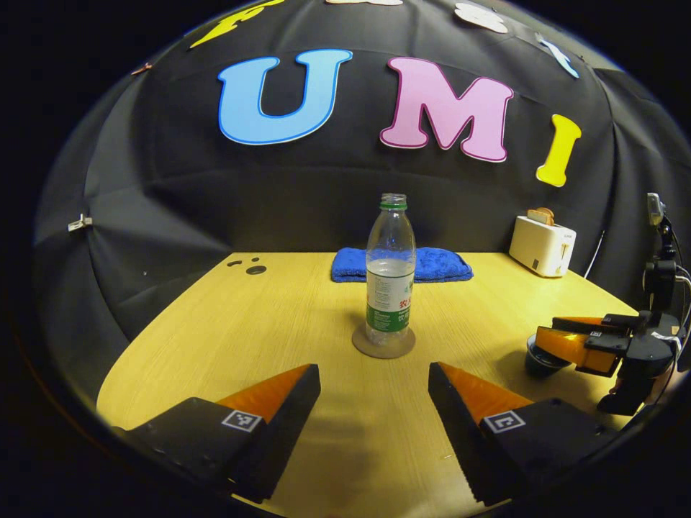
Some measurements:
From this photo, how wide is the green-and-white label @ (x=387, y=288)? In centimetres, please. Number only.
5.2
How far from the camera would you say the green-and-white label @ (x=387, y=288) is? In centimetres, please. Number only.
26.4
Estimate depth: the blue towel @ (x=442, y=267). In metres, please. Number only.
0.543
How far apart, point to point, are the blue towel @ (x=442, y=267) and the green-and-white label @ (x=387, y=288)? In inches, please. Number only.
12.4
